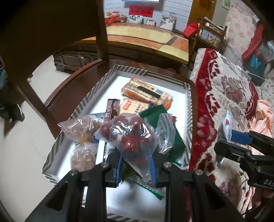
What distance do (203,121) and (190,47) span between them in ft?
4.44

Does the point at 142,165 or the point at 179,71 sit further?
the point at 179,71

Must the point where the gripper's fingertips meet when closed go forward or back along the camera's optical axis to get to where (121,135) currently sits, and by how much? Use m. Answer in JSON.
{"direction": "back", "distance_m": 0.035}

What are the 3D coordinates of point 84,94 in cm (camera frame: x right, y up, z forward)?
(-14.2, 6.4, 26.2)

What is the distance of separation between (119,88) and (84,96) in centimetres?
9.9

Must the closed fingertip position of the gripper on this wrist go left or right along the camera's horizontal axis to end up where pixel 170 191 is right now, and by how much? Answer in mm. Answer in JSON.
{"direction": "right", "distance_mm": 22}

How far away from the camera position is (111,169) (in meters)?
0.08

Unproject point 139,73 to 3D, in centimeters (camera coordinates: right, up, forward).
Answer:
(1.1, 12.6, 28.1)

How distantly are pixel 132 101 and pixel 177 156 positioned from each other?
0.14m

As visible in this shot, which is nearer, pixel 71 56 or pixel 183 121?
pixel 183 121

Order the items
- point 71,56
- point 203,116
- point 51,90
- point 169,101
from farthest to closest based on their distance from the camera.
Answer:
point 51,90, point 71,56, point 203,116, point 169,101

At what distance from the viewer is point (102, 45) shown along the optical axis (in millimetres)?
320

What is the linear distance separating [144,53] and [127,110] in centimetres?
46.2

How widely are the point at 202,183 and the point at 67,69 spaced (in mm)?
1363

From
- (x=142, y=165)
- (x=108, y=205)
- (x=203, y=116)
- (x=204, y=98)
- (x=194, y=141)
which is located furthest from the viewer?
(x=204, y=98)

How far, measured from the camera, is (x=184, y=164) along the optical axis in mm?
151

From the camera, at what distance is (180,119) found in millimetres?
230

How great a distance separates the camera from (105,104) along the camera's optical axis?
0.782 feet

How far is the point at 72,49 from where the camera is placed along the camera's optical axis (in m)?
0.68

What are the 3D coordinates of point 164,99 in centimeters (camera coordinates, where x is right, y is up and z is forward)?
(6.5, 4.3, 23.4)

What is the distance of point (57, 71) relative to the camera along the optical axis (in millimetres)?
1020

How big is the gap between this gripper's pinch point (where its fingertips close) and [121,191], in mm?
92

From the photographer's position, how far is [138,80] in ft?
0.87

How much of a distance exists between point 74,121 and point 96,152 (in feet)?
0.21

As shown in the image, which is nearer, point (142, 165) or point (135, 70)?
point (142, 165)

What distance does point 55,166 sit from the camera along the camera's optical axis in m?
0.14

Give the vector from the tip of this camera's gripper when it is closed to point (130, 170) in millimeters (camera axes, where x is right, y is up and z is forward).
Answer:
(-7, -39, 4)
